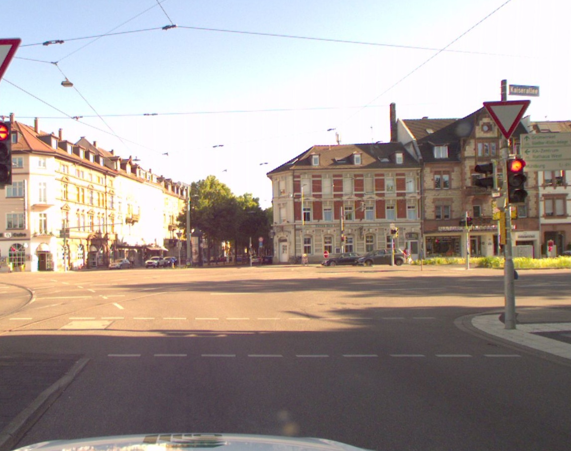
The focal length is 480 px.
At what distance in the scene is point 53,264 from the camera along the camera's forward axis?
2112 inches

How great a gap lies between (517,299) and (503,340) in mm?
7366

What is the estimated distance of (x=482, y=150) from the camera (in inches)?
2751

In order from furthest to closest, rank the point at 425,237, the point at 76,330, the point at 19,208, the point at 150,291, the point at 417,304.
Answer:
1. the point at 425,237
2. the point at 19,208
3. the point at 150,291
4. the point at 417,304
5. the point at 76,330

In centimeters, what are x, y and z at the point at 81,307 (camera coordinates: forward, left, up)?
(1185, 539, -214)

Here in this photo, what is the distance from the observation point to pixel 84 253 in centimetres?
6250

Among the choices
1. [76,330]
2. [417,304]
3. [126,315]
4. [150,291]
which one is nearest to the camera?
[76,330]

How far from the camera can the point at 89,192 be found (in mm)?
64811

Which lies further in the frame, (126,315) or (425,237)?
(425,237)

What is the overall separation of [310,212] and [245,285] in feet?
151

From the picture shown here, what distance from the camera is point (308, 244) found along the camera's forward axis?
2355 inches

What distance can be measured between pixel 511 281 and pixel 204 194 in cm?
5114

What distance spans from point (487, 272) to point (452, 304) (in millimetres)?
16353

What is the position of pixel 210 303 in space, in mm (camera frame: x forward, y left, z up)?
(13397, 2180, -2177)

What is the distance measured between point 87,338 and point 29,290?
42.0 feet

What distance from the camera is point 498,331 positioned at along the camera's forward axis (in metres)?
9.77

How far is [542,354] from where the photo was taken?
803 cm

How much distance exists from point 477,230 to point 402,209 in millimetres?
8202

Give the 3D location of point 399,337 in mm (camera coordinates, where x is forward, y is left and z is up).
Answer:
(8990, -1869, -1936)

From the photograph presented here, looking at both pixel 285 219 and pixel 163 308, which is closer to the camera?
pixel 163 308

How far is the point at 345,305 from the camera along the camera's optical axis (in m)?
13.6

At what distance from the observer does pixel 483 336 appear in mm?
9375

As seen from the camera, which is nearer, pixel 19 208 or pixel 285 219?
pixel 19 208
